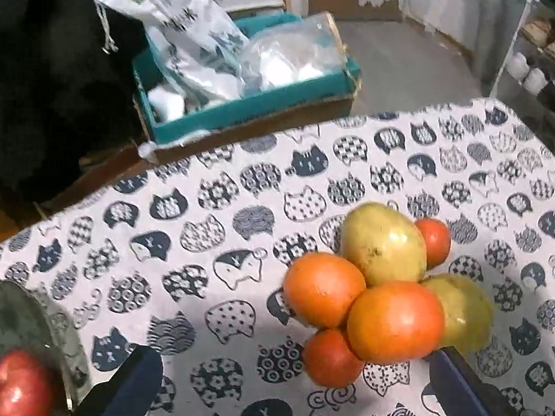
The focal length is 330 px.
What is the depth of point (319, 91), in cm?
46.9
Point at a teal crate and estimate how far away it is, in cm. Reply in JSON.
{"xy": [342, 84], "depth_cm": 47.7}
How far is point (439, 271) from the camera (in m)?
0.295
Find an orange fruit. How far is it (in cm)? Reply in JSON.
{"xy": [321, 285], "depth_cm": 22.4}
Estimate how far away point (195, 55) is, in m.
0.425
